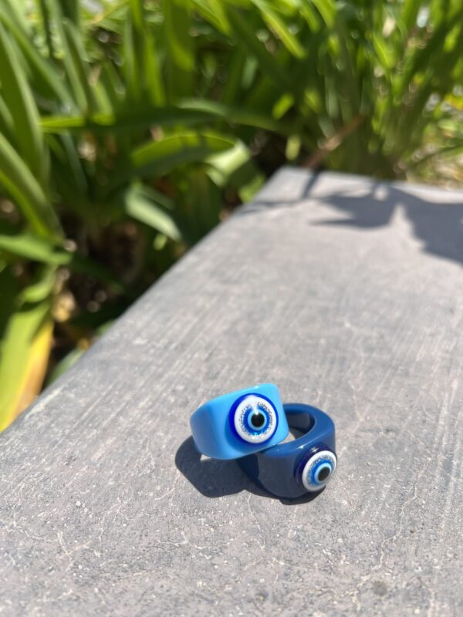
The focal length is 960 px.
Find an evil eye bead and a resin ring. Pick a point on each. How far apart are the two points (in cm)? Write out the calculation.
Evil eye bead: pixel (255, 419), depth ≈ 24.6 cm
Resin ring: pixel (297, 456), depth ≈ 24.6 cm
Offset across the image ≈ 1.4 cm
Depth offset = 24.6 - 24.6 = 0.0 cm
Distance = sqrt(offset across the image^2 + depth offset^2) = sqrt(1.4^2 + 0.0^2) = 1.4 cm
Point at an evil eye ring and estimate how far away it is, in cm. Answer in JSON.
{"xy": [240, 423], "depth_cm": 24.6}
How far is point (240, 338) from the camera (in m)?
0.317
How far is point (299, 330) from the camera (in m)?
0.322
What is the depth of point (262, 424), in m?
0.248
